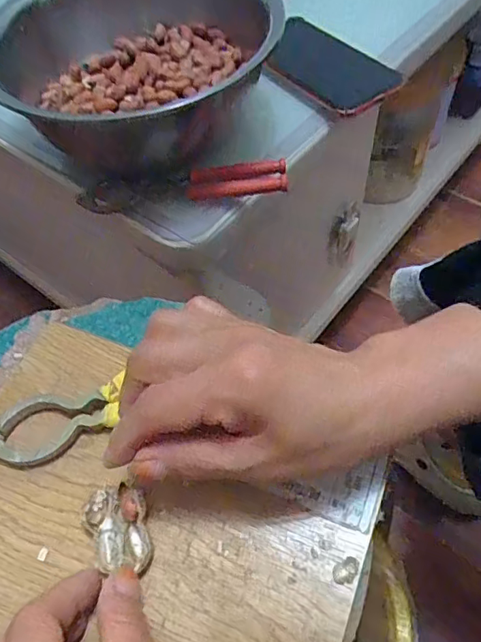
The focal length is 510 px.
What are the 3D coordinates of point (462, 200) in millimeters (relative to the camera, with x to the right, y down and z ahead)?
(438, -239, 1014)

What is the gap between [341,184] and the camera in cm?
80.8

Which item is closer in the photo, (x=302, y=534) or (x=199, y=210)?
(x=302, y=534)

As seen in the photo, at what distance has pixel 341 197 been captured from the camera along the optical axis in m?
0.826

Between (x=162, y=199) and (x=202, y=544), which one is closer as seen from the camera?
(x=202, y=544)

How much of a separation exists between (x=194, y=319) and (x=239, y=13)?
0.327m

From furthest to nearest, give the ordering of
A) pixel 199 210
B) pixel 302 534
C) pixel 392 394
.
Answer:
pixel 199 210 → pixel 302 534 → pixel 392 394

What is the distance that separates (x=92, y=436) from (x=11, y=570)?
75mm

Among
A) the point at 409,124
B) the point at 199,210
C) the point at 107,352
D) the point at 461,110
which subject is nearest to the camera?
the point at 107,352

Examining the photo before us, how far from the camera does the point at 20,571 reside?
0.257 meters

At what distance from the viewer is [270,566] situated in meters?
0.250

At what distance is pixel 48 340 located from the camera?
333 millimetres

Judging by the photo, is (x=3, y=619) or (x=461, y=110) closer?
(x=3, y=619)

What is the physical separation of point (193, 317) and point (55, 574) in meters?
0.145

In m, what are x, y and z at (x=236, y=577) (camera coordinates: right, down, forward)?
(-0.002, 0.124, 0.248)

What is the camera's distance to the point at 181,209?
1.300 feet

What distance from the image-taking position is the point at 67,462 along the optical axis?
28.6cm

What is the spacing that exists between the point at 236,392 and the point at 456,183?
97.9 cm

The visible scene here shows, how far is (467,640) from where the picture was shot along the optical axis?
0.617 meters

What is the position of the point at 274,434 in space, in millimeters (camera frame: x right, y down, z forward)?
(14, 47, 213)

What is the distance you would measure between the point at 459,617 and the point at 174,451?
585mm

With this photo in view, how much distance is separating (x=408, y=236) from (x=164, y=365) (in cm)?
78.4

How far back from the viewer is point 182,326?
0.821ft
